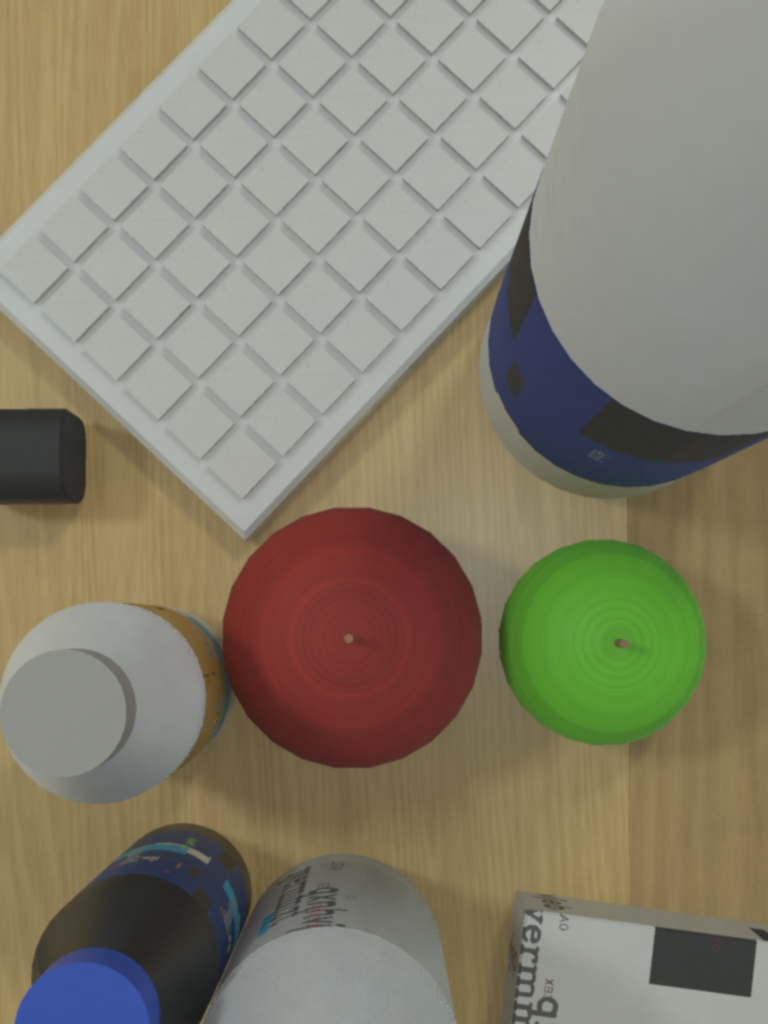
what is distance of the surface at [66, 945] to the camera 31.6 cm
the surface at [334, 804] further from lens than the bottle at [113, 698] Yep
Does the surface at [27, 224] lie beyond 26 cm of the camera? Yep
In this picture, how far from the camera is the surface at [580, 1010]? 40.5 cm
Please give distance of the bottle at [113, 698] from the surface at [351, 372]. 16.2 cm
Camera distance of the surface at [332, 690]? 37.2 cm
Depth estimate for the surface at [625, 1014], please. 40.5 cm
